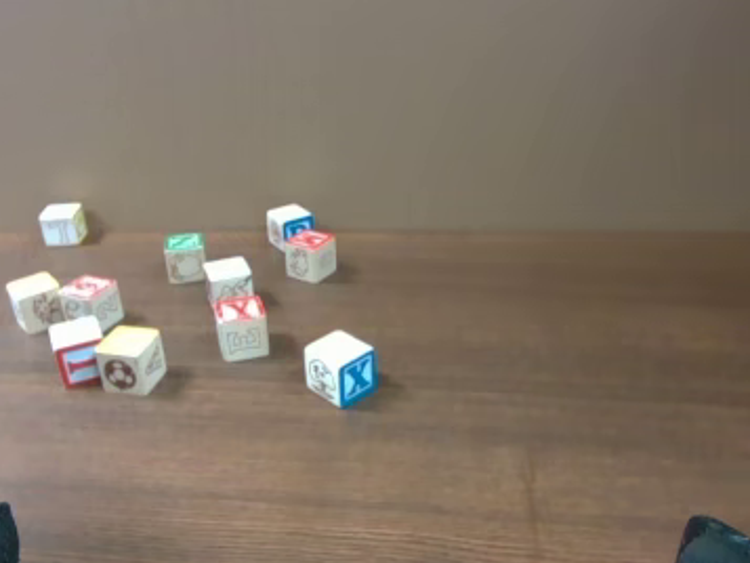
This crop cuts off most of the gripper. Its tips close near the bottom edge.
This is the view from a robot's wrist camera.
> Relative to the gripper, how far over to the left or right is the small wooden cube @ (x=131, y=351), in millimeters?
For the small wooden cube @ (x=131, y=351): 133 mm left.
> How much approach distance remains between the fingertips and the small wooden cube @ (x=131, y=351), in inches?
The small wooden cube @ (x=131, y=351): 11.4 in.
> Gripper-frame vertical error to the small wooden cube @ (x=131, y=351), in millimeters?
The gripper's vertical error to the small wooden cube @ (x=131, y=351), expressed in its own frame, is 130 mm down.
